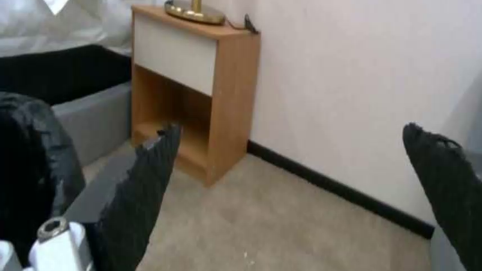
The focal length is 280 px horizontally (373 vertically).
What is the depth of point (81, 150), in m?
0.968
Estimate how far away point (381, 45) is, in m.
1.016
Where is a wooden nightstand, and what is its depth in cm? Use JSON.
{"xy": [195, 70], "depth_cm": 96.2}
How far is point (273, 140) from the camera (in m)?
1.263
